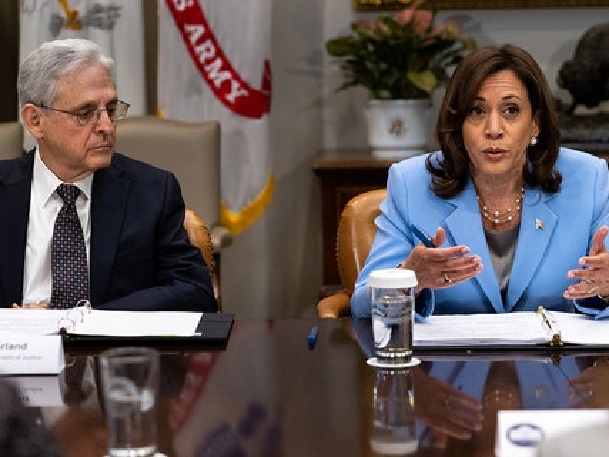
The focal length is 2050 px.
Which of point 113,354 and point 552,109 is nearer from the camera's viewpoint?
point 113,354

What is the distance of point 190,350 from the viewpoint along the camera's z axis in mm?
4365

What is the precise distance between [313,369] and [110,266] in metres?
1.60

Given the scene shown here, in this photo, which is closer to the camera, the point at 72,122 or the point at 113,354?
the point at 113,354

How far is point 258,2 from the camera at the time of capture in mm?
8950

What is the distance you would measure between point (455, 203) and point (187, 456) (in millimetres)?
2290

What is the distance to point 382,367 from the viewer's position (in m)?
4.05

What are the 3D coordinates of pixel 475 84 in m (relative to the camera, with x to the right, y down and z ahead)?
(0.45, -0.37, 5.37)

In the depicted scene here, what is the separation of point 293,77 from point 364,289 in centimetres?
476

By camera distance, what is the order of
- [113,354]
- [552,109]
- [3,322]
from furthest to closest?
[552,109] → [3,322] → [113,354]

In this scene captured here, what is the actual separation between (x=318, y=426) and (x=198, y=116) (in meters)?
5.65

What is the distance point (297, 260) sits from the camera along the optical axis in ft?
32.7

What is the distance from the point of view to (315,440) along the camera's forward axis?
3.26 m

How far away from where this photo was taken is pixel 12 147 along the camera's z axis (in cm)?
787

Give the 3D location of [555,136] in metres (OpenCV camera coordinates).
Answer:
(0.66, -0.24, 5.43)

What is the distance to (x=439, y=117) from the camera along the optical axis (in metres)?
5.43

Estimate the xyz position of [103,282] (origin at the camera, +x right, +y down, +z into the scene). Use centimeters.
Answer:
(-54, 14, 555)

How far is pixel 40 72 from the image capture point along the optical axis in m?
5.78

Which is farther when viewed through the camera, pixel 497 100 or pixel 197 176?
pixel 197 176

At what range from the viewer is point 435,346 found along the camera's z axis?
429 cm

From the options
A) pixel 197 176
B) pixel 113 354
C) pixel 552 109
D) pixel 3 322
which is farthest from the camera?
pixel 197 176

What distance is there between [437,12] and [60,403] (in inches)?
230

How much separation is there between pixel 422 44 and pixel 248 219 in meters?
1.18
